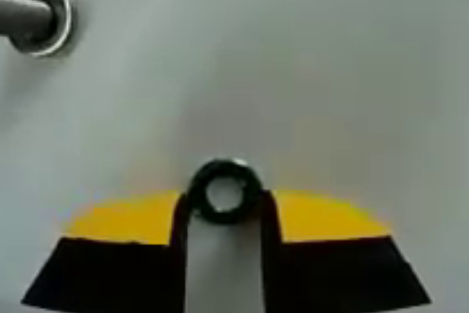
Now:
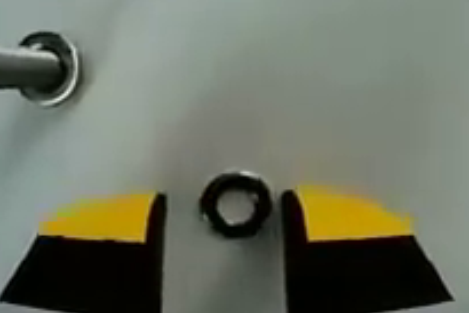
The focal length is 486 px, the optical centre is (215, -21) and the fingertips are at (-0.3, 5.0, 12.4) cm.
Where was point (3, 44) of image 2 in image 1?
out of view
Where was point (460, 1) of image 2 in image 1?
out of view
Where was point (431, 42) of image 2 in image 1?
out of view
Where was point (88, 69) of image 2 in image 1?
[80, 19]
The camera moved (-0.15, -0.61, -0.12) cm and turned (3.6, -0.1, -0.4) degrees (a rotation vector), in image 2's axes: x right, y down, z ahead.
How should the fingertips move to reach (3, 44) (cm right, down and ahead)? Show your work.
Match in image 1: out of view, so can't triangulate
Depth by eye ~ 13.2 cm
Right of the camera ~ -6.2 cm
Down from the camera ~ 1.9 cm
From the fingertips = (right, down, depth) - fingertips = (-6.2, 1.9, 13.2) - (-0.3, 5.0, 12.4) = (-5.9, -3.1, 0.8) cm
Between the fingers? no
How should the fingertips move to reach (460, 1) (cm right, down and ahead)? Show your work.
Match in image 1: out of view, so can't triangulate
Depth by eye ~ 13.2 cm
Right of the camera ~ 7.3 cm
Down from the camera ~ 0.6 cm
From the fingertips = (right, down, depth) - fingertips = (7.3, 0.6, 13.2) - (-0.3, 5.0, 12.4) = (7.6, -4.4, 0.8) cm
Between the fingers? no
